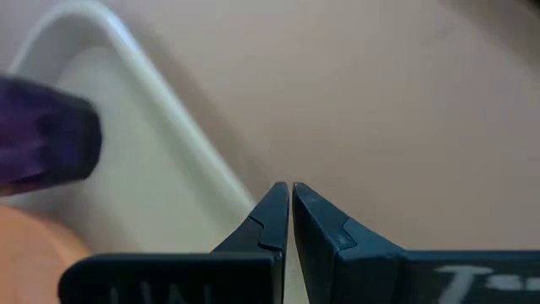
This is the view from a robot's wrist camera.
If you measured from the camera, would the spot at (65, 46) or the cup at pixel (42, 143) be closer?
Answer:
The cup at pixel (42, 143)
Give me the depth of the spot at (324, 126).
Answer:
Around 14 cm
What's the camera depth reading for the spot at (99, 180)?
Answer:
Around 19 cm
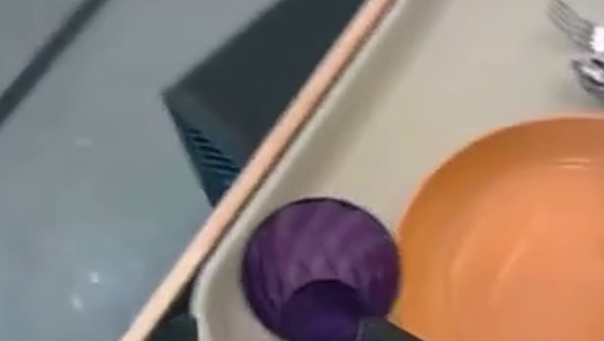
If you measured from the camera, would the spot at (80, 121) or the spot at (47, 293) be closer?
Answer:
The spot at (47, 293)
Give me the depth of the spot at (472, 207).
Answer:
Around 50 cm
What's the camera depth reading for the spot at (71, 162)?
Answer:
Around 166 cm
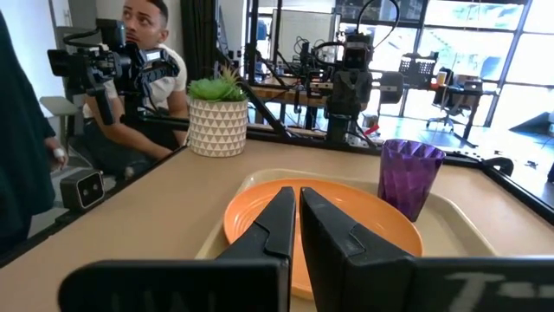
If you measured from the camera, would the plant pot at pixel (217, 116) or the spot at (437, 78) be closer?
Answer:
The plant pot at pixel (217, 116)
Give me the depth of the spot at (411, 37).
Answer:
Around 393 cm
What's the camera depth reading for the spot at (312, 29)?
Answer:
Around 325 cm
